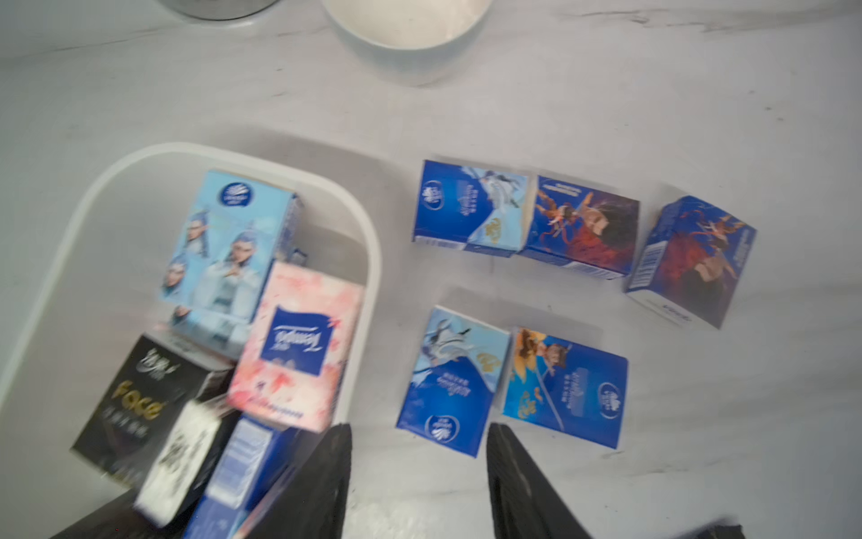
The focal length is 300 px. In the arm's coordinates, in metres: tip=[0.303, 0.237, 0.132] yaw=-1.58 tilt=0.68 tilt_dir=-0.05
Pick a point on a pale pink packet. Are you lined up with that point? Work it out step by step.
Pale pink packet: at (294, 352)
Spot straight below the gripper: (415, 393)
Gap right in the image ≈ -0.063 m
Gap up in the image ≈ 0.023 m
Image right, in the arm's axes = (cos(yaw), sin(yaw)) = (cos(-1.58), sin(-1.58)) = (-0.009, -1.000)
Image up, in the arm's axes = (-sin(yaw), cos(yaw)) = (1.000, -0.009)
Move = gap right × image right + gap up × image up = -0.063 × (-0.009, -1.000) + 0.023 × (1.000, -0.009) = (0.024, 0.063) m
Target = tip + move = (0.303, 0.237) + (0.024, 0.063) = (0.327, 0.300) m
Distance to move = √(0.024² + 0.063²) = 0.067 m
Lined up (within 0.02 m)? 0.067 ≥ 0.02, so no
